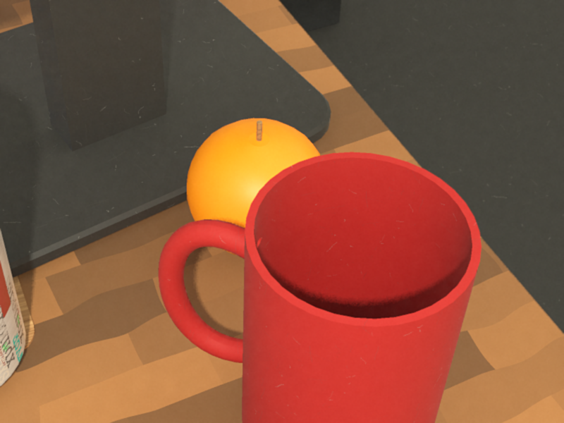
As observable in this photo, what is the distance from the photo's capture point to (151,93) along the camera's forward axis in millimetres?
507

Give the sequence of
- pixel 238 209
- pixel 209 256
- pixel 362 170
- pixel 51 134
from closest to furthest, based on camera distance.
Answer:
pixel 362 170, pixel 238 209, pixel 209 256, pixel 51 134

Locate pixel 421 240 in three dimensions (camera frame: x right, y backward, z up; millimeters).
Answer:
(52, -369, -11)

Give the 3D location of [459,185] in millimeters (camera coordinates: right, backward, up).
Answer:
(334, -1844, 50)

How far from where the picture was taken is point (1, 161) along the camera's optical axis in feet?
1.618

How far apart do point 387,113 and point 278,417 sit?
5.449 feet

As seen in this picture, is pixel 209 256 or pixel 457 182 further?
pixel 457 182

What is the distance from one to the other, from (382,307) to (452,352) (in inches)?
2.66

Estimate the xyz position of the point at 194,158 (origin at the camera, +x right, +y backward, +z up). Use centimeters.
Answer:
(-4.0, -45.0, 2.4)

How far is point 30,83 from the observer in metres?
0.536

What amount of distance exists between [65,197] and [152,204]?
0.042 metres

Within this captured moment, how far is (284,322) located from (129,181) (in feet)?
0.637

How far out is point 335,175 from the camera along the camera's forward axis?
1.180 feet

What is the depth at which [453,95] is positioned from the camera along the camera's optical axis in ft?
6.658

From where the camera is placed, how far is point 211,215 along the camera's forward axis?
1.432 ft

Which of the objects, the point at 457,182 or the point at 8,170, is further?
the point at 457,182

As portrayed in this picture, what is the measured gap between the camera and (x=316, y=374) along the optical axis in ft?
1.064

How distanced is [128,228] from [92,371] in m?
0.085

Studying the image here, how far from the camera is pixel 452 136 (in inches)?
76.38

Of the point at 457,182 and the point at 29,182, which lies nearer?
the point at 29,182

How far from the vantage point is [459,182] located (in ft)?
6.064

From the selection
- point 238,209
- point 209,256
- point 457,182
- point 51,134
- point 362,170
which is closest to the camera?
point 362,170

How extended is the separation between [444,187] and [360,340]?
70mm
